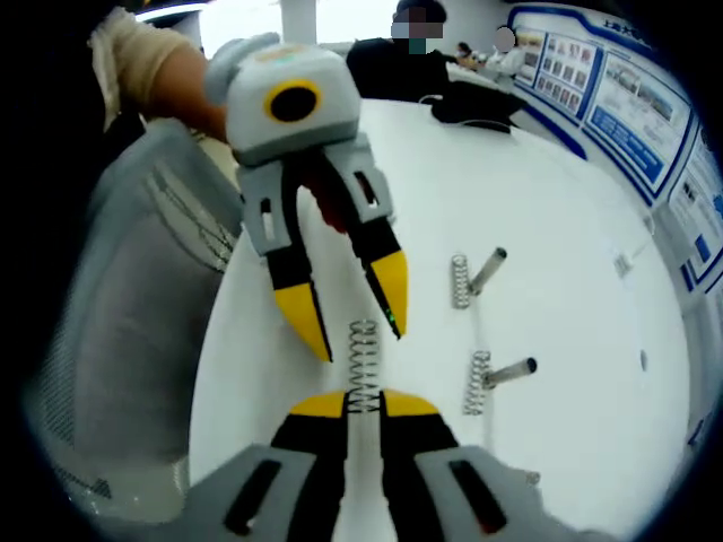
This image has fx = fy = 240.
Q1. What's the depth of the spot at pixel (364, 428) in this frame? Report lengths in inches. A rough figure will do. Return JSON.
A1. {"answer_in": 6}

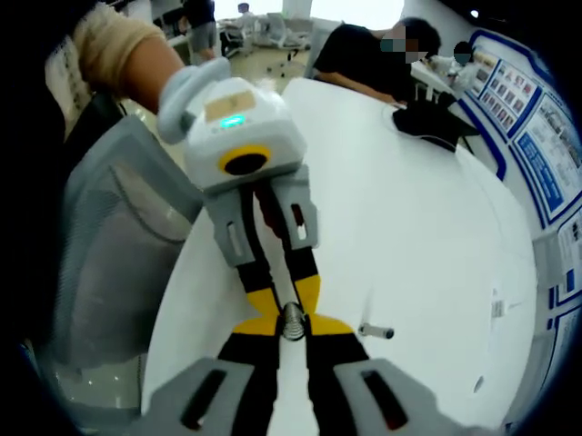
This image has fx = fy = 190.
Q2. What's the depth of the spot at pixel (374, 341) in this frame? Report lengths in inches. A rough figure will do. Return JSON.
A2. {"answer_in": 7}

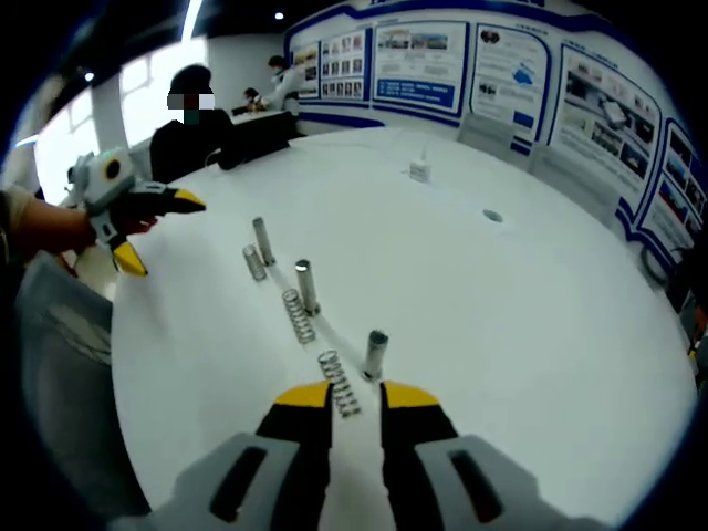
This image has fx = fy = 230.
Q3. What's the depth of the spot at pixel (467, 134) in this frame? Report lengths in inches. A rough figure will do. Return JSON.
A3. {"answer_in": 58}

